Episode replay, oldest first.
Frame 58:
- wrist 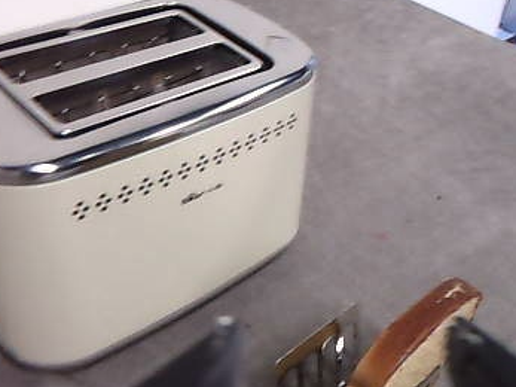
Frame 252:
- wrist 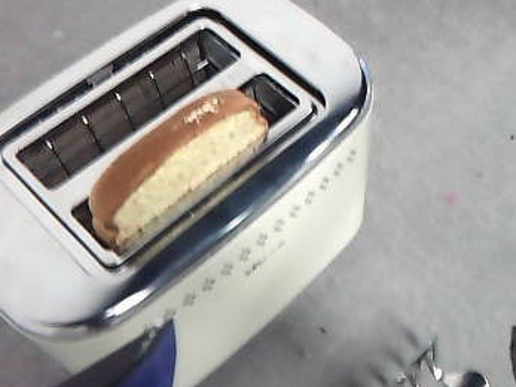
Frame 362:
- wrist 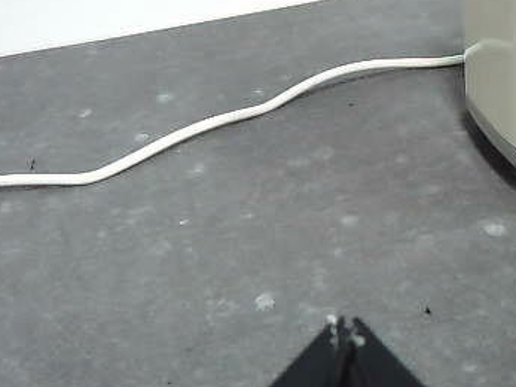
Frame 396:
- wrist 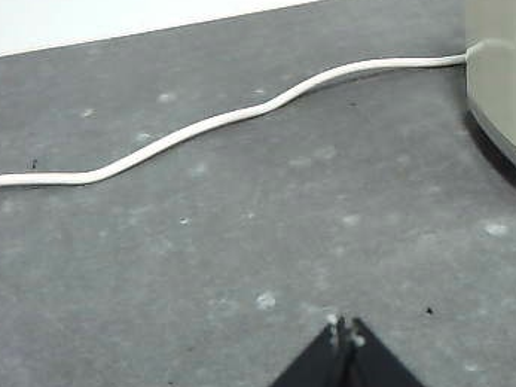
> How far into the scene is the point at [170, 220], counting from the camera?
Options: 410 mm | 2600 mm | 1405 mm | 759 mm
410 mm
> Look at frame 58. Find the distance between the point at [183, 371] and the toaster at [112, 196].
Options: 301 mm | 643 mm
301 mm
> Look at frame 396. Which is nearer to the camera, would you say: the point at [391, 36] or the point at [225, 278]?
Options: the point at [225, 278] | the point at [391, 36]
the point at [225, 278]
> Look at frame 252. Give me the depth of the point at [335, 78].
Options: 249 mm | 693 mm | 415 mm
415 mm
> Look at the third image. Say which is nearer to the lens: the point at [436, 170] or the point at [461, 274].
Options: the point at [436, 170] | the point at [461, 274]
the point at [461, 274]
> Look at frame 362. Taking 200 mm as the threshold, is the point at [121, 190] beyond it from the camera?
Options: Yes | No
Yes
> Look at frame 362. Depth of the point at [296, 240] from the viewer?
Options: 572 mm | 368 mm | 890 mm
368 mm
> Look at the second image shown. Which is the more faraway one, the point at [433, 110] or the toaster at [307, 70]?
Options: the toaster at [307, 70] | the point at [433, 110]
the point at [433, 110]
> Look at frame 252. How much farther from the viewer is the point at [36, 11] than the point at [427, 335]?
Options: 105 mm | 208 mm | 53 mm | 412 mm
208 mm
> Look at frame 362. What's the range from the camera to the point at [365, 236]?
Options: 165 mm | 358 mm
358 mm
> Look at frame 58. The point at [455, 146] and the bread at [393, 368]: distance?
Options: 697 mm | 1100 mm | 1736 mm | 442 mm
442 mm
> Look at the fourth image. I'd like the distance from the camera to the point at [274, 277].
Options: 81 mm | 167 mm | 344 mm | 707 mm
344 mm
